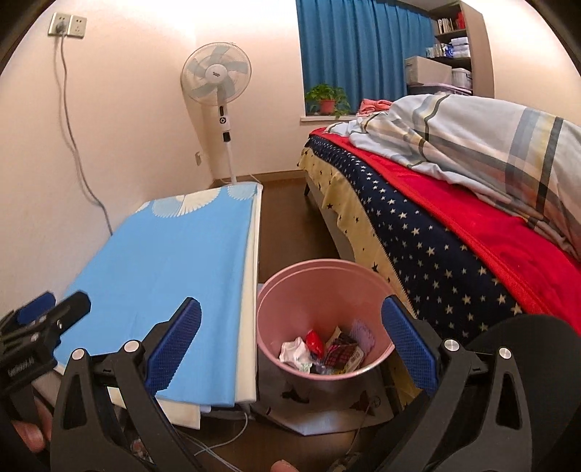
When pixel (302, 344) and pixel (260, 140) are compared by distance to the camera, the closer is pixel (302, 344).
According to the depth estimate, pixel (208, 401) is 0.189 m from the camera.
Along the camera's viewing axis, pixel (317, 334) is 0.521 m out.
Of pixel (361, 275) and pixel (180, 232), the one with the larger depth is pixel (180, 232).
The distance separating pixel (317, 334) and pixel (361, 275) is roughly 0.212 m.
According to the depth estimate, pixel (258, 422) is 0.377 m from the camera.
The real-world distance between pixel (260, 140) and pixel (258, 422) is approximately 1.684 m.
